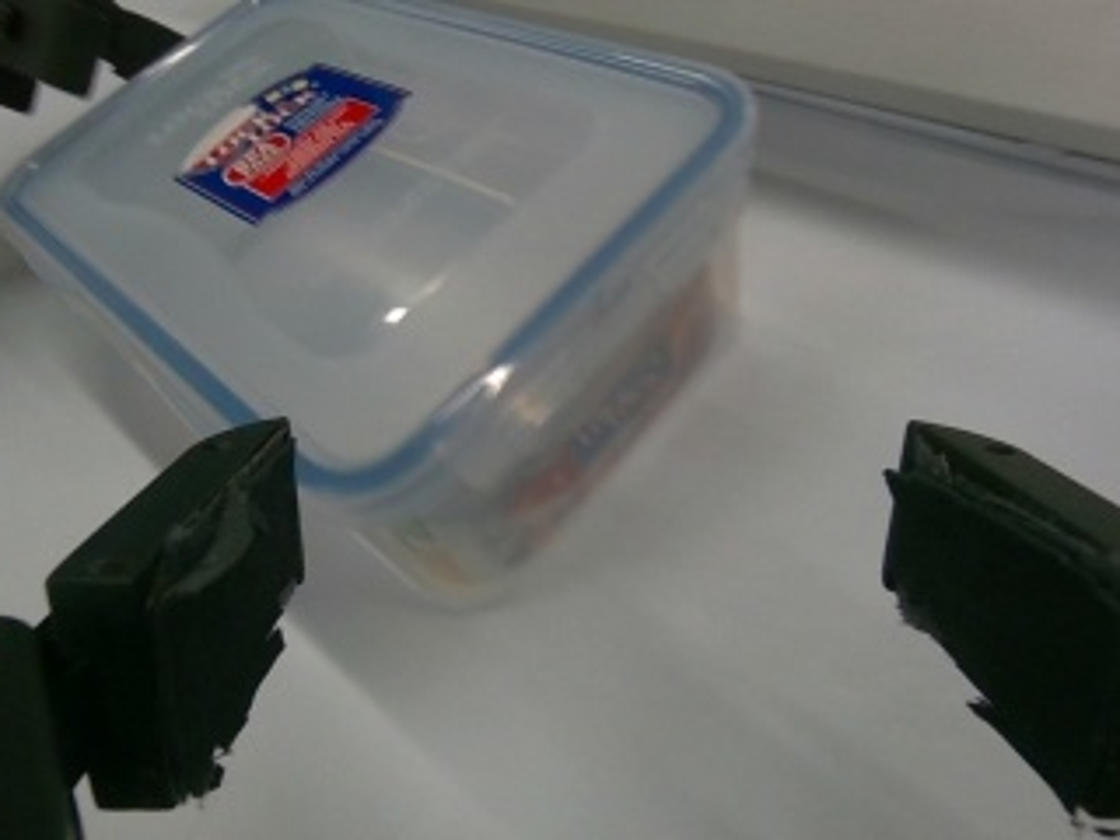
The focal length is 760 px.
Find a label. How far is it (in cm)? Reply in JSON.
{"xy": [278, 148], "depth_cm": 18.2}
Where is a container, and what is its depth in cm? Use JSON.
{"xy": [383, 218], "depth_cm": 15.7}
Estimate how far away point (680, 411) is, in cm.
19.5
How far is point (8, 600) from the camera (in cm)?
22.3
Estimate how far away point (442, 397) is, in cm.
13.0
